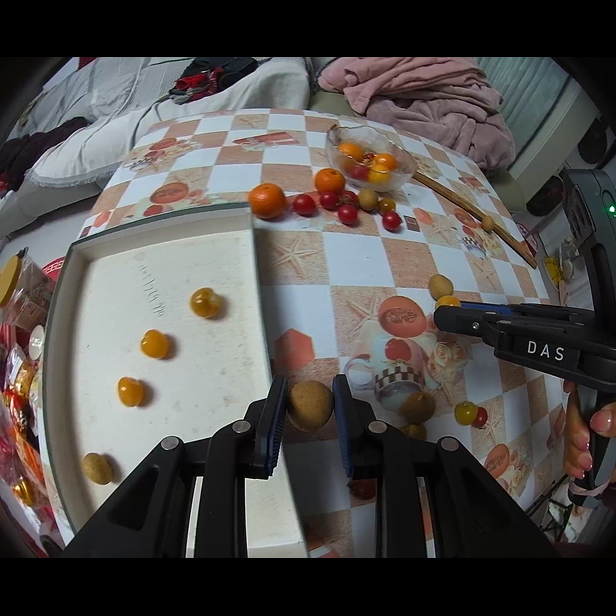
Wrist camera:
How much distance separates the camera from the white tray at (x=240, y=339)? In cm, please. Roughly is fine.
Approximately 18 centimetres
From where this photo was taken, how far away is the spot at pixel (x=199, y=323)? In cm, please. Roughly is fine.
Approximately 17 centimetres
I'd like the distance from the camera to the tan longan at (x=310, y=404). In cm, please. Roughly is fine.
Approximately 10 centimetres
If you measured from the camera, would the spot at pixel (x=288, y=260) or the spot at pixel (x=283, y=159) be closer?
The spot at pixel (x=288, y=260)
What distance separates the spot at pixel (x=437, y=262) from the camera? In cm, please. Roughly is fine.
Approximately 24 centimetres
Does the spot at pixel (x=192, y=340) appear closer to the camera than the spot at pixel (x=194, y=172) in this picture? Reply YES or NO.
YES
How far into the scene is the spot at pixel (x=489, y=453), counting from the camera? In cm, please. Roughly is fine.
Approximately 17 centimetres
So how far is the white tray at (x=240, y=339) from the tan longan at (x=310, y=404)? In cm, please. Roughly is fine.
Approximately 9 centimetres
